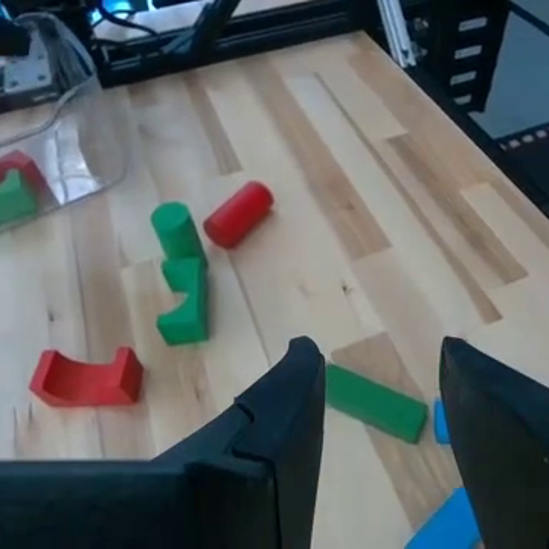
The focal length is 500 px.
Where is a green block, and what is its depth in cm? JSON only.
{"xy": [389, 410], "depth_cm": 31.8}
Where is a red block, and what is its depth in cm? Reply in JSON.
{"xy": [72, 383], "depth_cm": 33.6}
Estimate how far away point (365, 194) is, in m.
0.464
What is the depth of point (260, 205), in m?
0.434
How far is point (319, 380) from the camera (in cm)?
8.7
